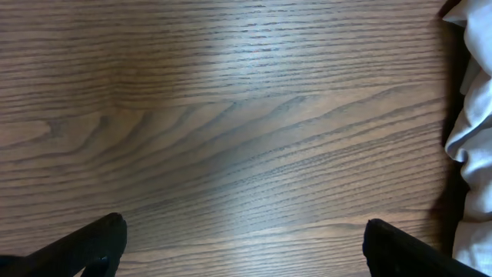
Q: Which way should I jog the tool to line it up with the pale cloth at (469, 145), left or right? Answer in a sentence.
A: I'm going with right.
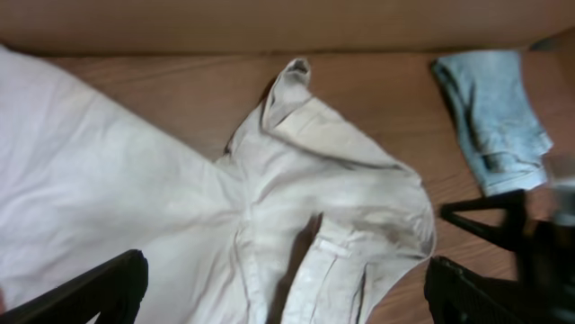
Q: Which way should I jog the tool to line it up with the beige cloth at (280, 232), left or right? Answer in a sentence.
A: I'm going with left.
